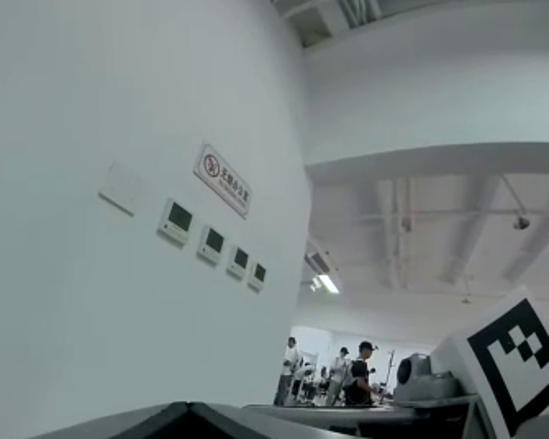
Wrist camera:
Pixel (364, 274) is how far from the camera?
5310 mm.
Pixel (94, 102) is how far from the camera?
406 mm.
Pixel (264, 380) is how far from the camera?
876 mm.
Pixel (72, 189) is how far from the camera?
348 mm.
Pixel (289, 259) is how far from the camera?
1115 mm.
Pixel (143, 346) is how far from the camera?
424 mm.
